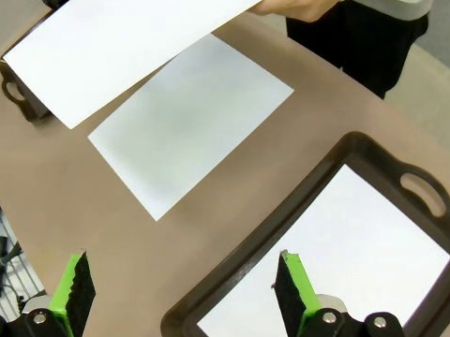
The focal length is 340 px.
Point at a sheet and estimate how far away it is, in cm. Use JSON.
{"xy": [184, 121], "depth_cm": 54.3}
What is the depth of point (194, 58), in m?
0.59
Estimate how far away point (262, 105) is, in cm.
51.6
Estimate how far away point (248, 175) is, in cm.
48.0
